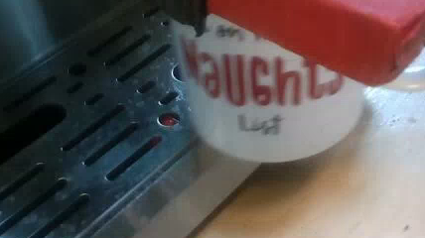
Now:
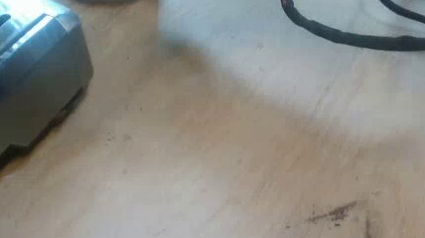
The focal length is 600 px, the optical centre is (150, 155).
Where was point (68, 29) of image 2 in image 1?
hidden
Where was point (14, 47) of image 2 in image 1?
hidden
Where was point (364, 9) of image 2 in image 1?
out of view
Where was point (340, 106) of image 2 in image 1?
out of view
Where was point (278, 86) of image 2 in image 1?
out of view
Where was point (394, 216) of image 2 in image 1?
out of view
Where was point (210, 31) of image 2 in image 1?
out of view
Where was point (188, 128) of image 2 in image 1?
out of view
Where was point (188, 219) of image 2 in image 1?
out of view
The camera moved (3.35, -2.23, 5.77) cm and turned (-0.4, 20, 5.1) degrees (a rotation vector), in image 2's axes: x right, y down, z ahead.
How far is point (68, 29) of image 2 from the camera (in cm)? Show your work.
Same point in image 1: hidden, so can't triangulate
Depth ~ 31.9 cm
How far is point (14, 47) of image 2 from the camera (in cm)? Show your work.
Same point in image 1: hidden, so can't triangulate
Depth ~ 29.1 cm
